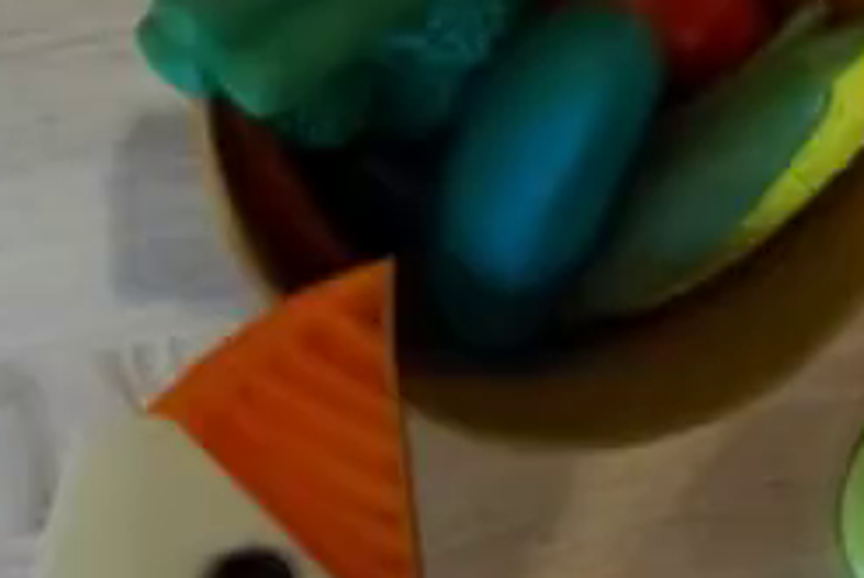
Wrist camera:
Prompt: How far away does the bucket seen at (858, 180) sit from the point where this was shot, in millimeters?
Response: Approx. 251 millimeters

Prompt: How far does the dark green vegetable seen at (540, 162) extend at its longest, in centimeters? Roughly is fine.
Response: Approx. 7 centimeters

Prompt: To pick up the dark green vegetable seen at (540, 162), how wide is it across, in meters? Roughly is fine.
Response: Approx. 0.03 meters

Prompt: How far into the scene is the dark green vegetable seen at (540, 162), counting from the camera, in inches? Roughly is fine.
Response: Approx. 9 inches

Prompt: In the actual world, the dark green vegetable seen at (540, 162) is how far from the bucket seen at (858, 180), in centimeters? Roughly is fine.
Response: Approx. 7 centimeters

